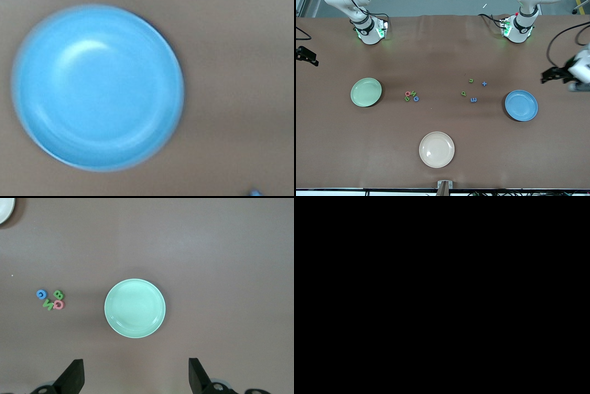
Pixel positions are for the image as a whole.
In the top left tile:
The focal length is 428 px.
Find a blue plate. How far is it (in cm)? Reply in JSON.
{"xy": [98, 87], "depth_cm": 53.0}
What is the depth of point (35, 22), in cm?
51.5
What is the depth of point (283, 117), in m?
0.560
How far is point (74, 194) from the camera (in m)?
0.565
